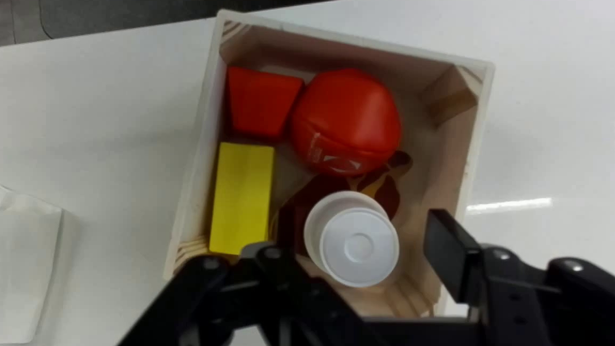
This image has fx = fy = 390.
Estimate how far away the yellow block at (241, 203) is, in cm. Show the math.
Actual size: about 6.0 cm
Edge pixels: (237, 254), (246, 144)
Apparent size = sqrt((246 - 237)^2 + (254 - 144)^2) = 110 px
Distance = focal length * actual size / apparent size = 390 * 6.0 / 110 = 21.3 cm
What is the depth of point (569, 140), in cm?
23.6
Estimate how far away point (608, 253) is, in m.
0.235
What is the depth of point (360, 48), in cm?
18.9
